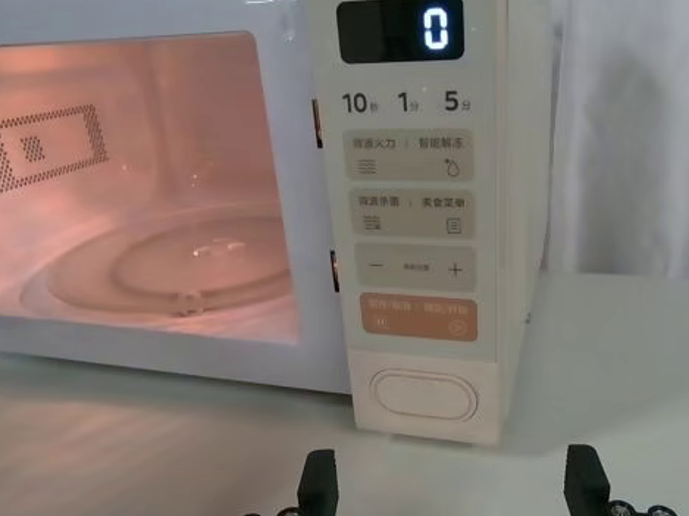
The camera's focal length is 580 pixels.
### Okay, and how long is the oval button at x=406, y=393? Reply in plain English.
Probably 56 mm.

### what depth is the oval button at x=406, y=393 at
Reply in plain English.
307 mm from the camera.

